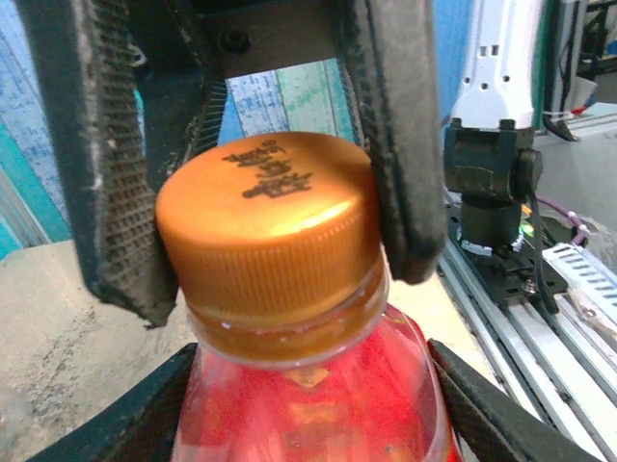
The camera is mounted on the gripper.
Q: Compute the depth difference, the spot at (563,375) minus the orange cap at (270,231).
A: 24.1 cm
Q: Guess how far the red-and-yellow bottle at (308,404) is from the lens.
A: 6.1 cm
Q: I need to know which is nearer the camera, the spot at (551,159) or the spot at (17,362).
A: The spot at (17,362)
Q: Is the spot at (517,136) farther from the camera than the spot at (75,329)? (Y/N)
A: N
Q: Give me the direct distance from the spot at (66,432) to the orange cap at (270,231).
A: 39.9 cm
Q: what is distance of the spot at (471,299) to the camera
A: 38.5 cm
Q: Looking at this photo, what's the depth of the spot at (66,432)?
A: 33.4 cm
